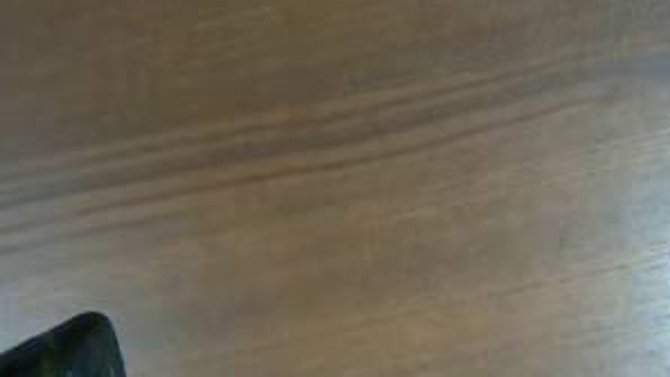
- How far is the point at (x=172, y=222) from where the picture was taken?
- 32.4 cm
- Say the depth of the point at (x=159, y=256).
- 33.1 cm
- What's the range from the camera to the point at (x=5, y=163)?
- 32.6 cm
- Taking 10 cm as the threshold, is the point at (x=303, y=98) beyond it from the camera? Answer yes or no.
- Yes
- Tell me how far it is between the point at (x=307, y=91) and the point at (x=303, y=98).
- 0.3 cm
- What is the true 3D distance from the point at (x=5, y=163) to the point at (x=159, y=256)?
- 7.1 cm
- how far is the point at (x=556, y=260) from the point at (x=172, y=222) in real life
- 16.1 cm
